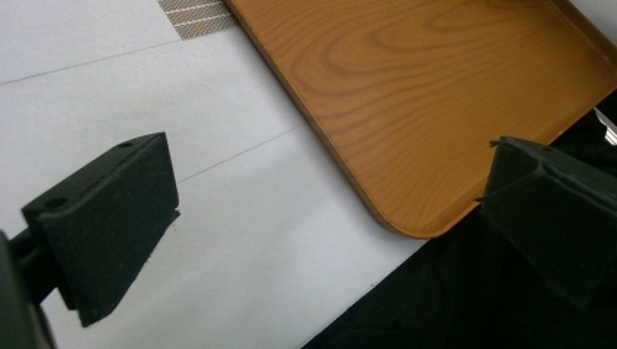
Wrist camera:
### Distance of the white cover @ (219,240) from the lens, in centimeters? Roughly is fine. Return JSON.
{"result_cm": 17}

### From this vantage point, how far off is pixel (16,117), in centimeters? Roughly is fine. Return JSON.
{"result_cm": 16}

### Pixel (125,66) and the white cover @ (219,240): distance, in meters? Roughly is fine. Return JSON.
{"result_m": 0.12}

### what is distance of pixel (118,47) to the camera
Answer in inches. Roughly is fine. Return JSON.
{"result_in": 8}

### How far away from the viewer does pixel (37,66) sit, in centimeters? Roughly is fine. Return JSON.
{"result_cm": 17}

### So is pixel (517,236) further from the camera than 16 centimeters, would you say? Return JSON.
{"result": false}

